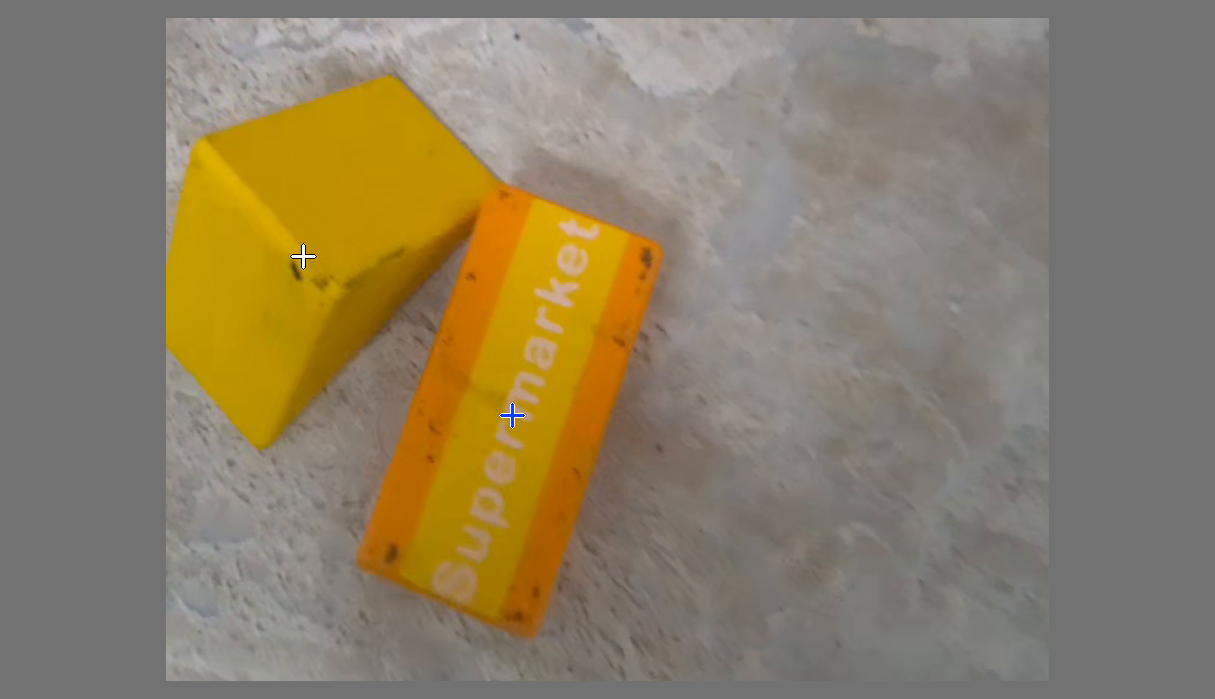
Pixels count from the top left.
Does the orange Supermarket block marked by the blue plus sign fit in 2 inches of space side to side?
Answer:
yes
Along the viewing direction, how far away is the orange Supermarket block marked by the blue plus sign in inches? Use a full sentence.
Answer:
In camera coordinates, the orange Supermarket block marked by the blue plus sign has a depth of 4.5 inches.
